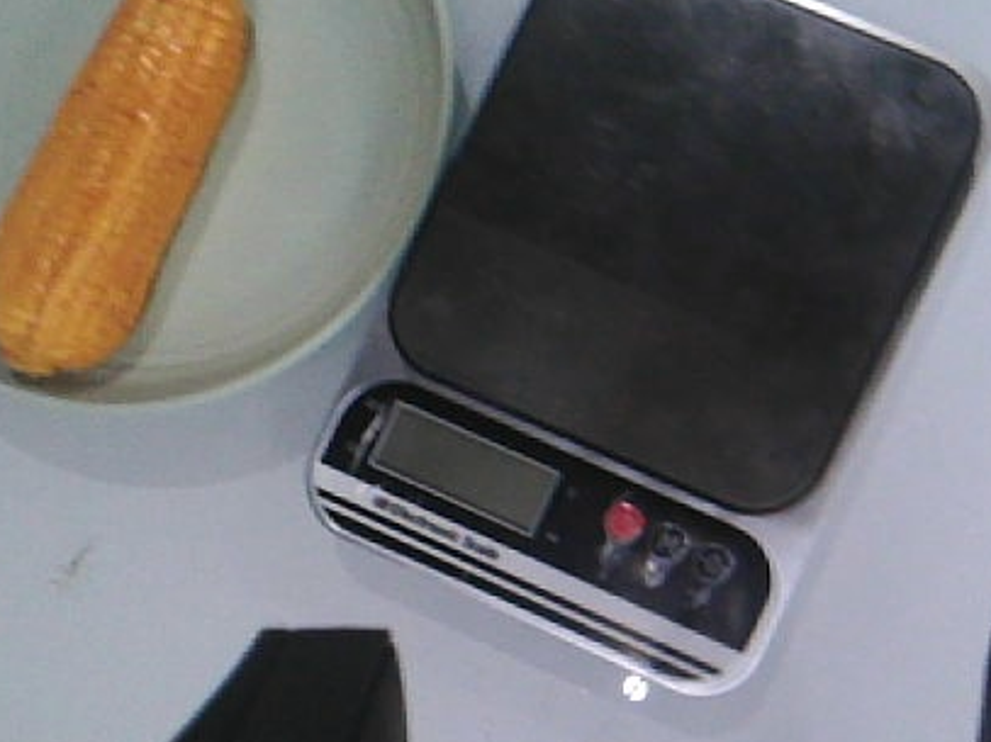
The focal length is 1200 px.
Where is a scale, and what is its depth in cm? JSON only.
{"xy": [690, 215], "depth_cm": 34.1}
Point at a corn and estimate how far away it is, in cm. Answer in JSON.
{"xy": [74, 251], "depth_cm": 34.7}
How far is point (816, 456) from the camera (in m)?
0.336
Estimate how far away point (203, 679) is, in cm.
38.3
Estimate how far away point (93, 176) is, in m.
0.347
